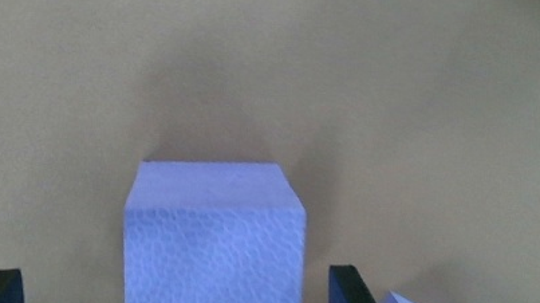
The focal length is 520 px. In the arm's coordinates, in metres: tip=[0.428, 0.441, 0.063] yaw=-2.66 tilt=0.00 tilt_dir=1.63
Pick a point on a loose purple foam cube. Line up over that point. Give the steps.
Loose purple foam cube: pixel (215, 266)
Where the gripper would land: (176, 274)
Offset right in the picture ≈ 0.013 m
Offset up in the picture ≈ 0.002 m
Picture right, in the arm's axes = (cos(yaw), sin(yaw)) = (cos(-2.66), sin(-2.66)) = (-0.886, -0.463)
Picture up, in the arm's axes = (-sin(yaw), cos(yaw)) = (0.463, -0.886)
Move = offset right × picture right + offset up × picture up = 0.013 × (-0.886, -0.463) + 0.002 × (0.463, -0.886) = (-0.011, -0.008) m
Goal = tip + move = (0.428, 0.441) + (-0.011, -0.008) = (0.417, 0.433) m
Length of the move = √((-0.011)² + (-0.008)²) = 0.014 m
Lined up before the move (within 0.02 m)? 0.014 < 0.02, so yes
